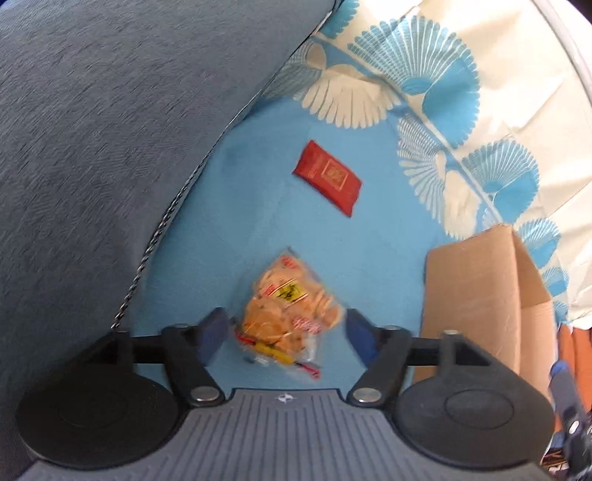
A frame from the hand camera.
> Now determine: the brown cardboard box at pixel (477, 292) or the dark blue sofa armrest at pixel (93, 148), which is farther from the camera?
The brown cardboard box.
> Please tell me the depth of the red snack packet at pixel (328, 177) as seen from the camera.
28.6 centimeters.
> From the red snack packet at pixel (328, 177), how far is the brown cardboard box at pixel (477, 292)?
21.2 centimeters.
